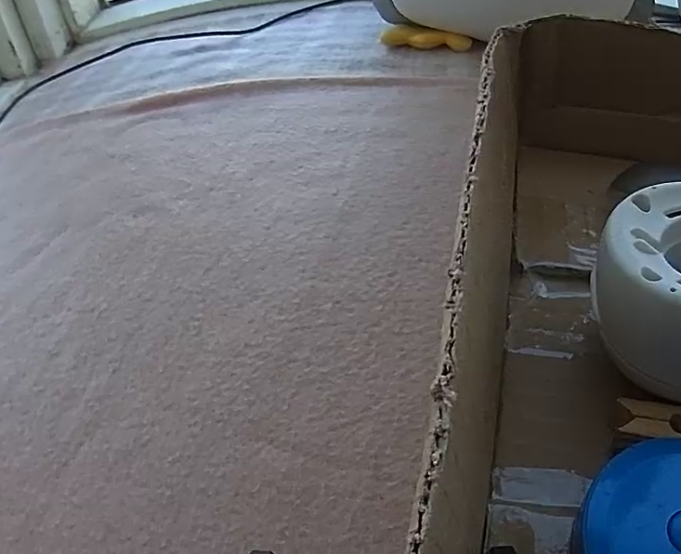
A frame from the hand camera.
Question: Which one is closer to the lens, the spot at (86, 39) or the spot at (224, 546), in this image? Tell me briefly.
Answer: The spot at (224, 546), I think.

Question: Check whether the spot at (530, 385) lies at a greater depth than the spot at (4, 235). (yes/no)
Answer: no

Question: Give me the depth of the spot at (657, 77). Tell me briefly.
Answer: Roughly 7.8 inches.

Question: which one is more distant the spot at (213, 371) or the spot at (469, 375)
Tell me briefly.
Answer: Looks like the spot at (213, 371).

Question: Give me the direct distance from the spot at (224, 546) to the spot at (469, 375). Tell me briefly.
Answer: Around 3.1 inches.

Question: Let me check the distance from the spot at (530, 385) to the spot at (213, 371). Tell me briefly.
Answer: I'd say 3.7 inches.

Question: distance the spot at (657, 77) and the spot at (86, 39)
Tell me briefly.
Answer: It comes to 19.3 inches.

